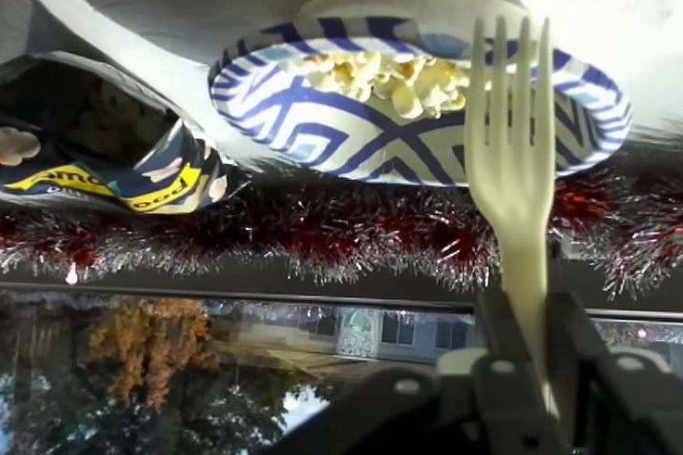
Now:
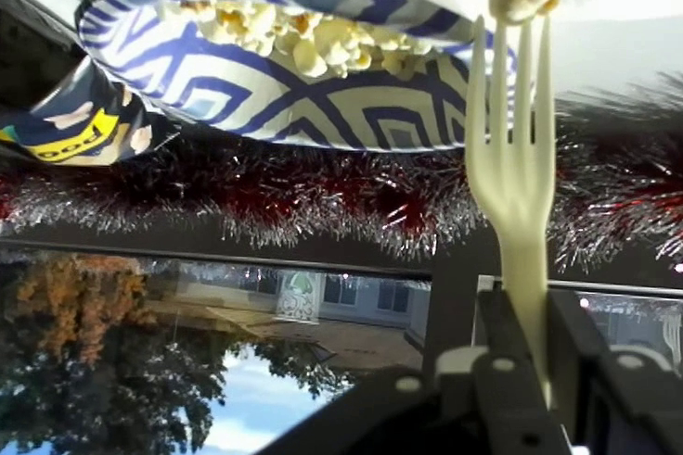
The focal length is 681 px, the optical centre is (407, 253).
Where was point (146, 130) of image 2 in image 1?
[222, 180]
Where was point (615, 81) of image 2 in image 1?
[648, 116]
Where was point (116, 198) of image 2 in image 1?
[191, 244]
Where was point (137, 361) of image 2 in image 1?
[201, 405]
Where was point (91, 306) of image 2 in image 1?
[157, 351]
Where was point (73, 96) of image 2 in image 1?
[168, 153]
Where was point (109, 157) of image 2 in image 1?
[190, 205]
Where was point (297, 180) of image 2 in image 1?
[356, 220]
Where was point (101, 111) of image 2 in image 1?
[187, 165]
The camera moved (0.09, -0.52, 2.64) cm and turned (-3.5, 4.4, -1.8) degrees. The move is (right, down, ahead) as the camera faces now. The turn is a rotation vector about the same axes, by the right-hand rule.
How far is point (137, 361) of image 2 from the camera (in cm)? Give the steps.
Match in image 1: (201, 405)
Lens distortion: small
With the camera's turn undone = (201, 405) rotated by (3.5, -4.4, 1.8) degrees = (141, 358)
Parallax in x = 141 − 137 = 4 px, too small to triangulate
Depth by eye ≈ 186.5 cm
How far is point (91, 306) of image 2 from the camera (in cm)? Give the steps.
Match in image 1: (157, 351)
Lens distortion: small
With the camera's turn undone = (157, 351) rotated by (3.5, -4.4, 1.8) degrees = (95, 302)
Parallax in x = 95 − 91 = 4 px, too small to triangulate
Depth by eye ≈ 185.5 cm
